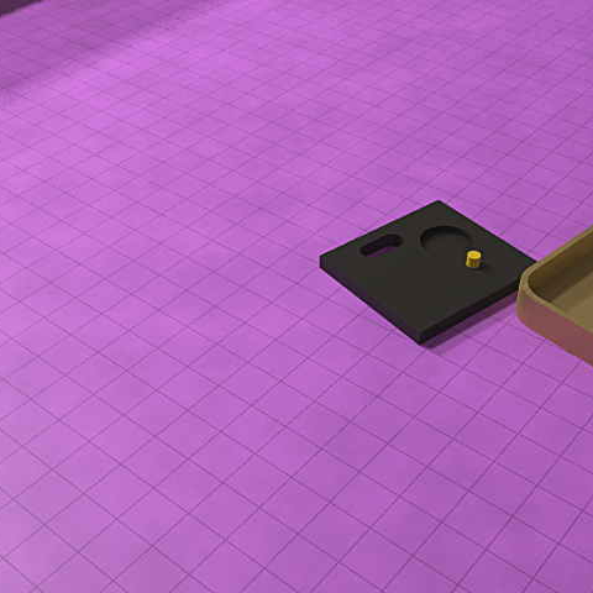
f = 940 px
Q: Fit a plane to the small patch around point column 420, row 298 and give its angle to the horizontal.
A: About 0°
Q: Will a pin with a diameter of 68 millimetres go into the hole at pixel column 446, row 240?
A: No
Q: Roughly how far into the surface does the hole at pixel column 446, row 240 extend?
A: About 6 millimetres
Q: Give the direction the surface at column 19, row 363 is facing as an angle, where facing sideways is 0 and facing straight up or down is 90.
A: About 90°
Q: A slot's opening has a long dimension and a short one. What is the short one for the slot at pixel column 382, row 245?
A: About 17 millimetres
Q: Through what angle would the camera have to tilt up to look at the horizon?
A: About 39°
